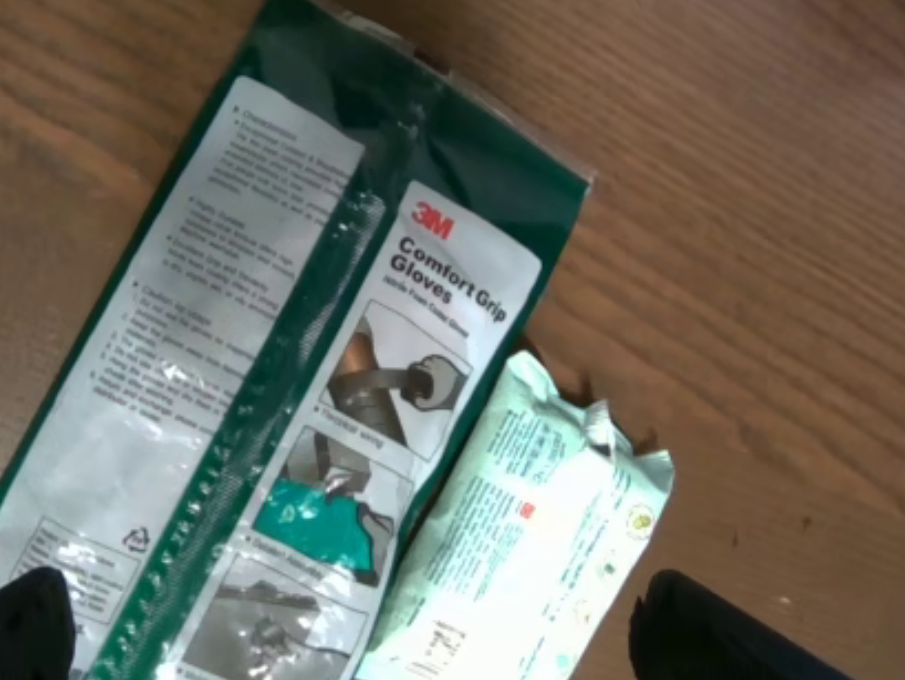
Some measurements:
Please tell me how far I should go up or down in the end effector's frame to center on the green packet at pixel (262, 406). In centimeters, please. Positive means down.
4.8

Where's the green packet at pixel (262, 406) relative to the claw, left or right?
left

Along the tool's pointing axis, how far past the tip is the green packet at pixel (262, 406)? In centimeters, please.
13.6

